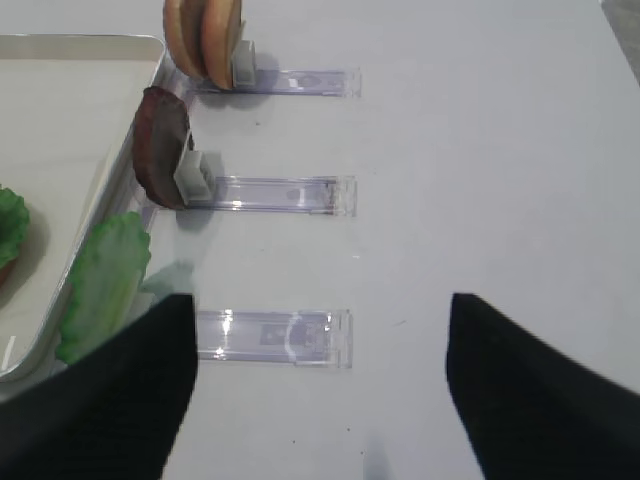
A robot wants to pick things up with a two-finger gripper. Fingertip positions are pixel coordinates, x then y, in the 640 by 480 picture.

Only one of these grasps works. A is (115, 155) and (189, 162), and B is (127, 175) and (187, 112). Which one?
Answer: A

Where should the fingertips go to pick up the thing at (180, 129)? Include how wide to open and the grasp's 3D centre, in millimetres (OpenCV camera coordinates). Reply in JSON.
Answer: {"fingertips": [[127, 139], [192, 136]], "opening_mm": 47, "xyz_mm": [-120, -64, 362]}

